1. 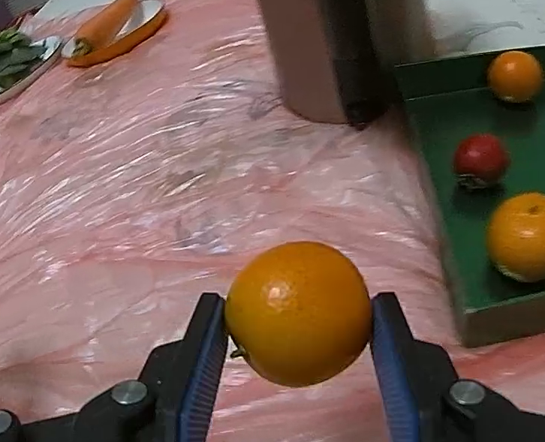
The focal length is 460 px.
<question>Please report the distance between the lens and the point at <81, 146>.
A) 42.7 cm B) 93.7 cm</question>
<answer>A) 42.7 cm</answer>
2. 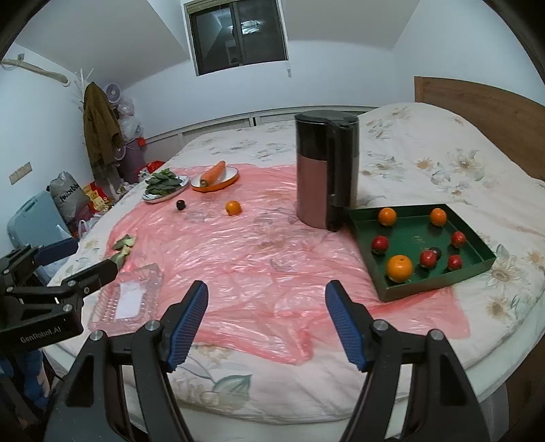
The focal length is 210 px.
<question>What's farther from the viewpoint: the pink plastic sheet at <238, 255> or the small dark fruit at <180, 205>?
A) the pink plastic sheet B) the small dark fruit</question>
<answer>B) the small dark fruit</answer>
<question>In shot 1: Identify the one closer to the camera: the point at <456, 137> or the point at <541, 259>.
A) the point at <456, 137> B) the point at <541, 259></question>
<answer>B) the point at <541, 259></answer>
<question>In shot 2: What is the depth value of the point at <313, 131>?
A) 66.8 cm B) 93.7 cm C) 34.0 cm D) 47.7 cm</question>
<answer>C) 34.0 cm</answer>
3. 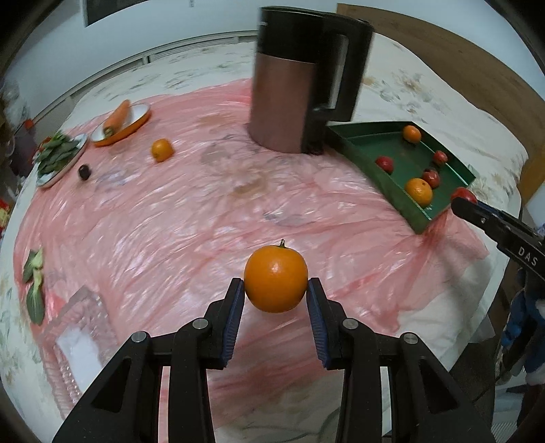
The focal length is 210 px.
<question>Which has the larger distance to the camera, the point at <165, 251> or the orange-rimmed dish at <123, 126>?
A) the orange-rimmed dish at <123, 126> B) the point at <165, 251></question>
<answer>A) the orange-rimmed dish at <123, 126></answer>
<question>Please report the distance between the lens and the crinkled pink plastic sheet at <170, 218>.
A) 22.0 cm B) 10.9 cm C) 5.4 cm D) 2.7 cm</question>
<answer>A) 22.0 cm</answer>
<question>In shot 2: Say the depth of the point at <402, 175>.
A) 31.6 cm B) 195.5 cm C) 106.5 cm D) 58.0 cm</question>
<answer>D) 58.0 cm</answer>
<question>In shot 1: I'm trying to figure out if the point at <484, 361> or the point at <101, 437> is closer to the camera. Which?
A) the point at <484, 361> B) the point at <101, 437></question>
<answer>B) the point at <101, 437></answer>
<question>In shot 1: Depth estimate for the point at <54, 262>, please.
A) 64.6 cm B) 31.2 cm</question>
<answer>B) 31.2 cm</answer>
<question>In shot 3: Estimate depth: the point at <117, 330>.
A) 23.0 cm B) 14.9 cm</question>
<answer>B) 14.9 cm</answer>
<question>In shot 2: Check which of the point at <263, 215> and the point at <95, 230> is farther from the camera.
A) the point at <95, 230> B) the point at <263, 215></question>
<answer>A) the point at <95, 230></answer>
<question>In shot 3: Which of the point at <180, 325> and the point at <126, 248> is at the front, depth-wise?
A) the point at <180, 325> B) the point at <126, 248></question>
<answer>A) the point at <180, 325></answer>
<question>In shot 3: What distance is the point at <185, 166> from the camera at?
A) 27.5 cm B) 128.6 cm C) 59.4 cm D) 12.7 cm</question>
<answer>A) 27.5 cm</answer>
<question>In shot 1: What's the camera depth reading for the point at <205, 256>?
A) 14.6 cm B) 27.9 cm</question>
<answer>B) 27.9 cm</answer>
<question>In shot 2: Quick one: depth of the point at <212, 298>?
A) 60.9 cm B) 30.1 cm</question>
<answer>B) 30.1 cm</answer>
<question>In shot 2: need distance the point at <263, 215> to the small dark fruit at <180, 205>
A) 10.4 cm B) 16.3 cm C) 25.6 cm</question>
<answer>C) 25.6 cm</answer>
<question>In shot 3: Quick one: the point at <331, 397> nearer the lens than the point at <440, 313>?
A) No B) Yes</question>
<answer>B) Yes</answer>
